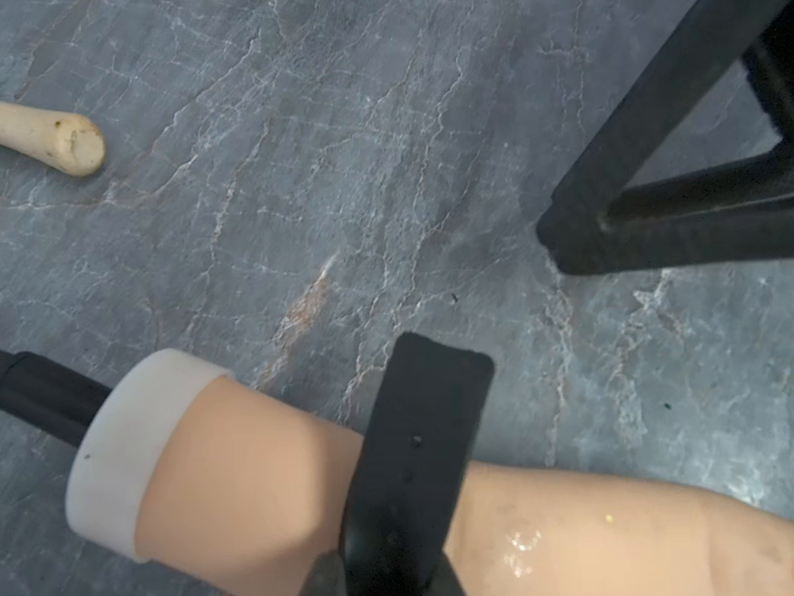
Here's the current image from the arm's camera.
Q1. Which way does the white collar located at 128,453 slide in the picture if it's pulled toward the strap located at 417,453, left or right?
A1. Right.

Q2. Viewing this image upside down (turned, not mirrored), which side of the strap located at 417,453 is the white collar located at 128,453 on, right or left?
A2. Right.

